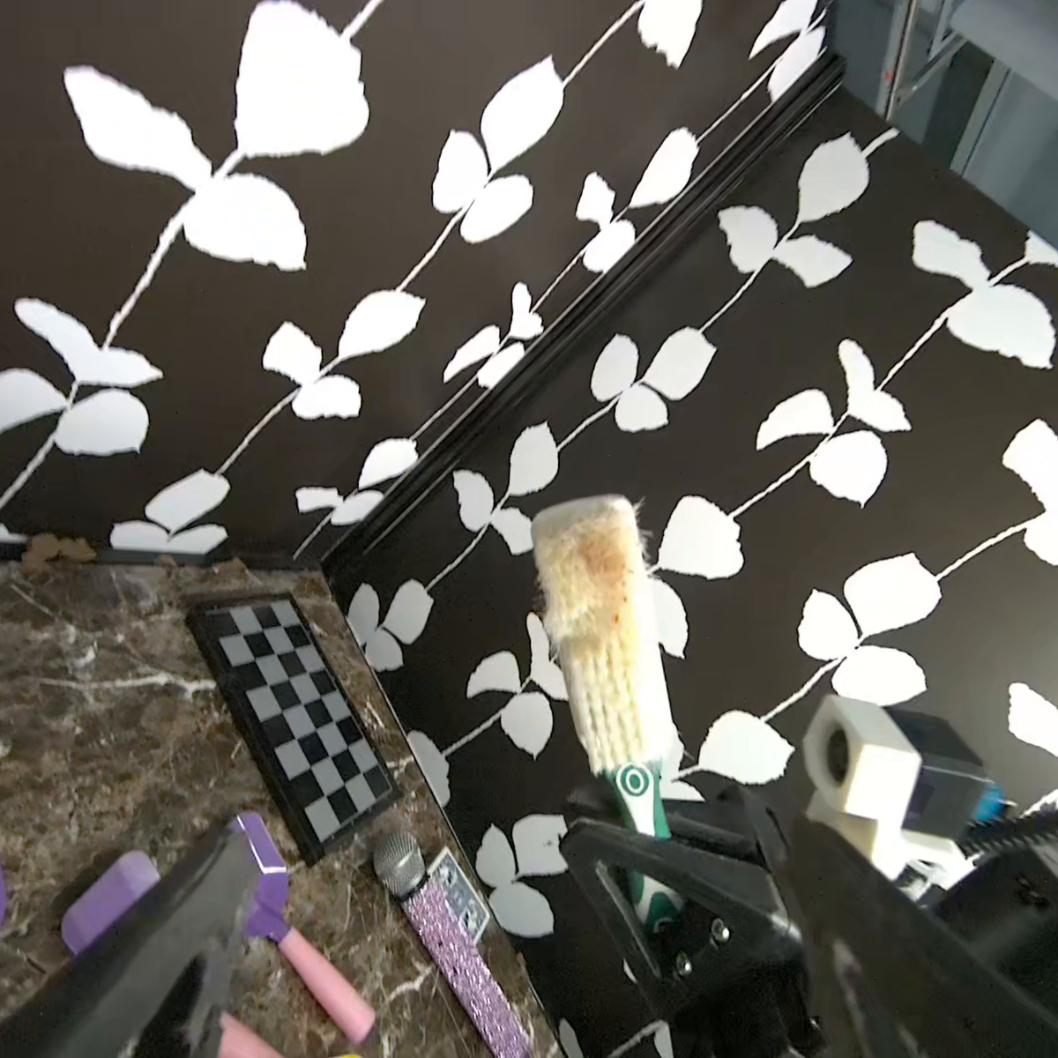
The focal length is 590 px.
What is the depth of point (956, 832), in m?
0.20
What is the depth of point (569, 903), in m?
0.77
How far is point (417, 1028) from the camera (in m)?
0.57
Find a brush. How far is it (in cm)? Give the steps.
Location: (587, 545)
Opposite edges: (566, 679), (660, 661)
Apparent size = sqrt((660 - 566)**2 + (679 - 661)**2) = 96 px
Real size ~ 3.0 cm
Distance = focal length * real size / apparent size = 590 * 3.0 / 96 = 18.4 cm
